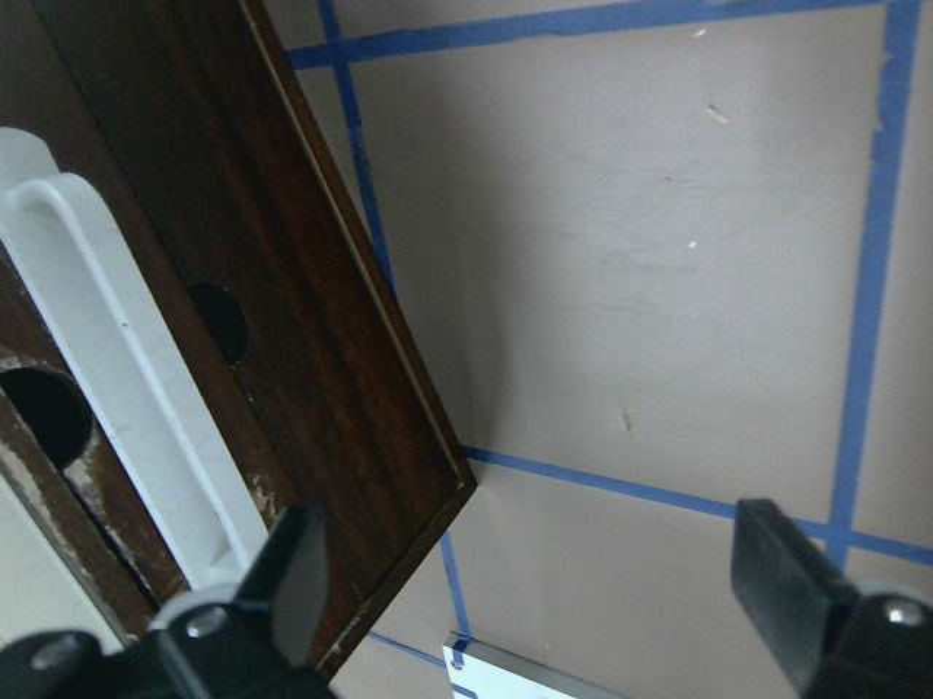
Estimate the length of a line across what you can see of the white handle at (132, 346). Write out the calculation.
Physical size ≈ 3.9 cm
Edge pixels: (75, 377), (167, 328)
Size in the image = √((167 - 75)² + (377 - 328)²) = 104 px
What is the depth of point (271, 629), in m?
0.11
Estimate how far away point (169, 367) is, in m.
0.24
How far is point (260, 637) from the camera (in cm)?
10.2
